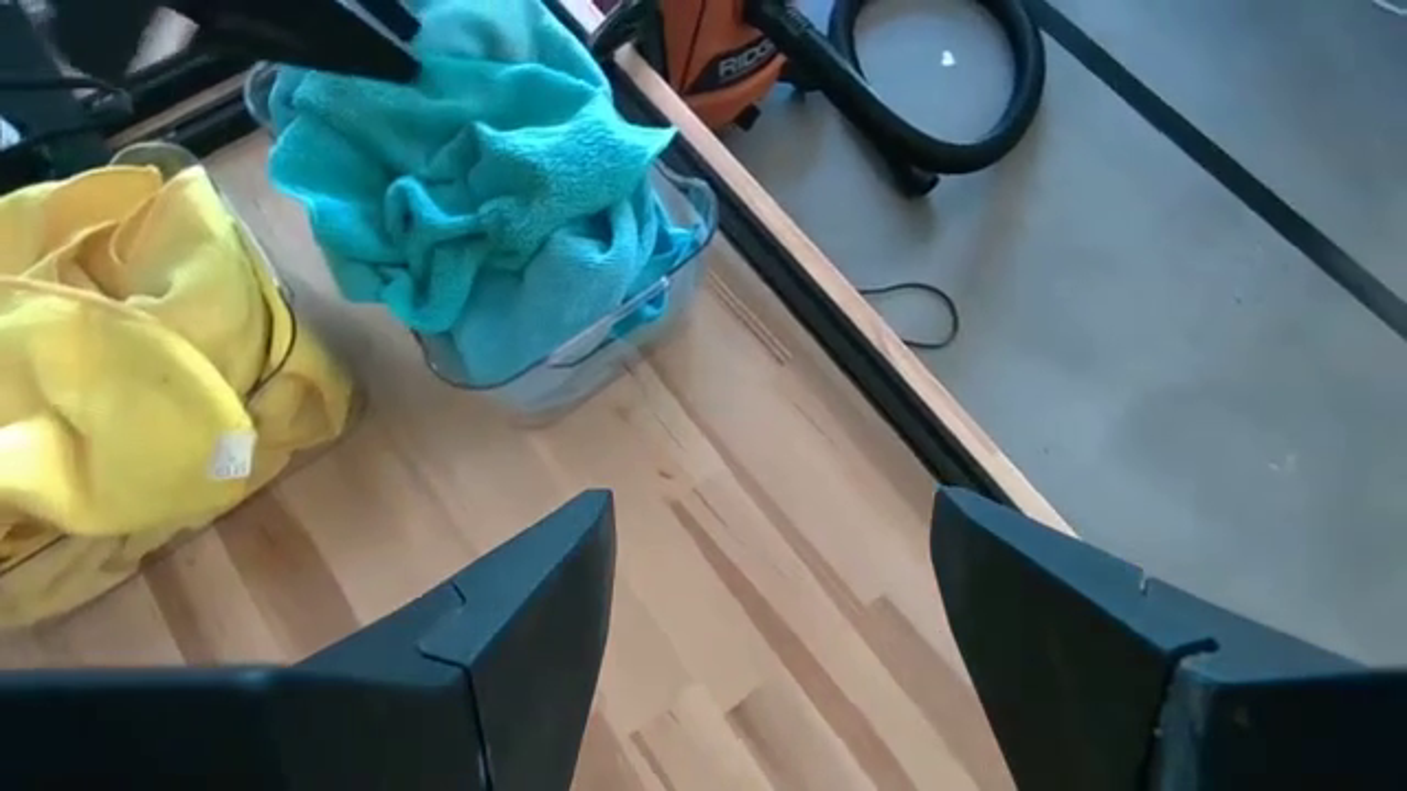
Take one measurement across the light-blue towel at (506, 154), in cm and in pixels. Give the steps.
Physical span ≈ 17.3 cm
Opposite edges: (330, 264), (608, 91)
Span in the image = √((608 - 330)² + (264 - 91)²) = 327 px
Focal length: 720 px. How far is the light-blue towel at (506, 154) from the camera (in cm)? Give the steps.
Distance from the camera = focal length × physical span / span in the image = 720 × 17.3 / 327 = 38.1 cm
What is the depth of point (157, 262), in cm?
34.8
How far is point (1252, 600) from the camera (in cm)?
126.0
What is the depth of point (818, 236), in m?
1.473
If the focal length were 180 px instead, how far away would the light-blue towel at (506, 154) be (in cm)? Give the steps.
Distance from the camera = focal length × physical span / span in the image = 180 × 17.3 / 327 = 9.5 cm
